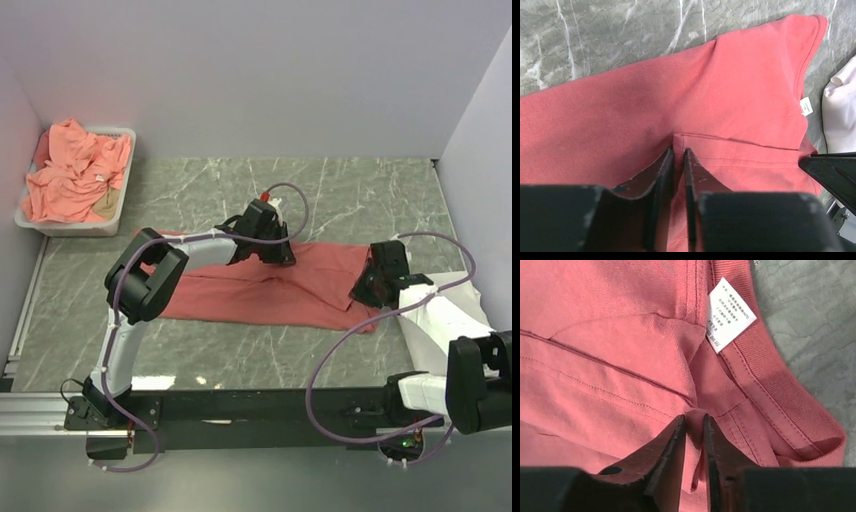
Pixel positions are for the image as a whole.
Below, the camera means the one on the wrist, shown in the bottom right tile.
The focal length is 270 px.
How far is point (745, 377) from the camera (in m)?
0.150
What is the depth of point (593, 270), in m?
0.133
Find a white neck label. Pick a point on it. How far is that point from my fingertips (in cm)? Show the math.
Where the fingertips would meet: pixel (694, 422), depth ≈ 14.9 cm
White neck label: pixel (730, 315), depth ≈ 13.5 cm
Ahead = object depth − fingertip depth = 13.5 − 14.9 = -1.4 cm
Right of the fingertips ≈ 1.9 cm
Down from the fingertips ≈ -5.5 cm
Total distance = √(ahead² + right² + down²) = √((-1.4)² + 1.9² + (-5.5)²) = 6.0 cm
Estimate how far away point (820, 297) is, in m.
0.127
